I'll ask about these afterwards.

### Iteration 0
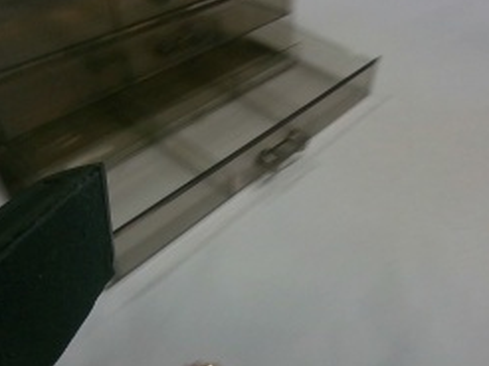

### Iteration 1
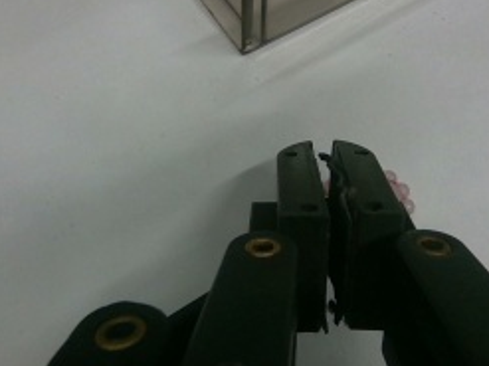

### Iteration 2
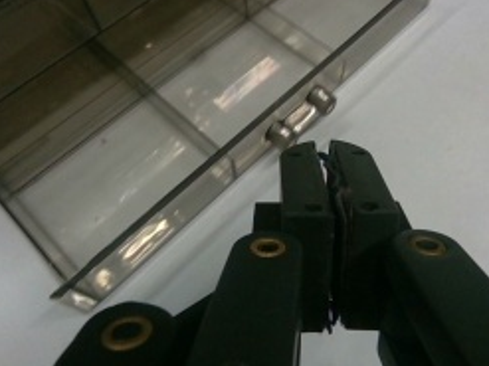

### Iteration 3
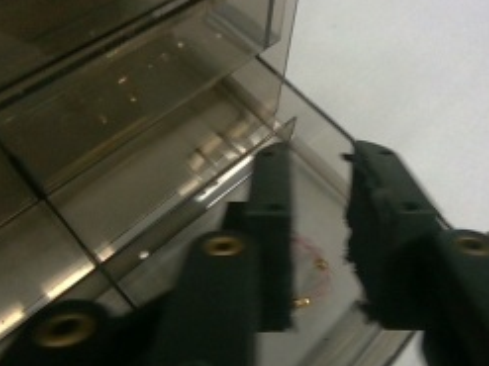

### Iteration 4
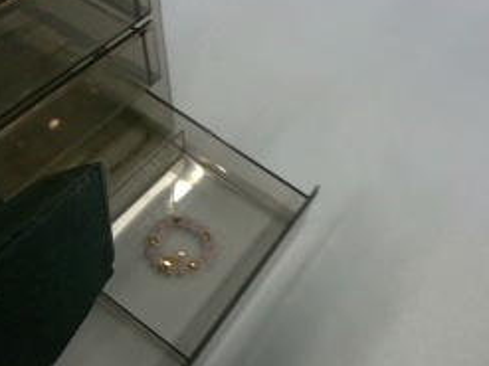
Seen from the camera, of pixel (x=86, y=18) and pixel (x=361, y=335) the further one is pixel (x=361, y=335).
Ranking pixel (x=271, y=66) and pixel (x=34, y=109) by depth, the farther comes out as pixel (x=271, y=66).
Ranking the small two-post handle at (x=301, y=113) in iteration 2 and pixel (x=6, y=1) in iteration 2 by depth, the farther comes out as the small two-post handle at (x=301, y=113) in iteration 2.
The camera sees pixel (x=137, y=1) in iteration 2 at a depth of 7.4 inches.
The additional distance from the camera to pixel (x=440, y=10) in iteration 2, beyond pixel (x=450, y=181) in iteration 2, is 1.8 inches.
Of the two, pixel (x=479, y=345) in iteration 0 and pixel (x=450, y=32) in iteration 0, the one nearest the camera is pixel (x=479, y=345) in iteration 0.
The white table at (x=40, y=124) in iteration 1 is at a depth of 4.9 inches.
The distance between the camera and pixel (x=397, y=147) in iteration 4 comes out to 8.9 inches.
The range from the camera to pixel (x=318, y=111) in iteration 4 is 9.3 inches.
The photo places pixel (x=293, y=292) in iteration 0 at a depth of 7.7 inches.
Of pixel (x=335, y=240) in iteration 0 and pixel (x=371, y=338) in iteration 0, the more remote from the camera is pixel (x=335, y=240) in iteration 0.
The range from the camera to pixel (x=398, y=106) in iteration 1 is 4.9 inches.
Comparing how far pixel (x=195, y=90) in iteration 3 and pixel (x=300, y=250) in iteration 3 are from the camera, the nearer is pixel (x=195, y=90) in iteration 3.
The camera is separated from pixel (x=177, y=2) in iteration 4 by 10.8 inches.
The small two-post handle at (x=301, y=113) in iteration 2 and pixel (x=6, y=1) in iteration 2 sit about 4.6 inches from each other.
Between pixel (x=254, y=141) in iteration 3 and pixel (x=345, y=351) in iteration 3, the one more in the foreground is pixel (x=345, y=351) in iteration 3.
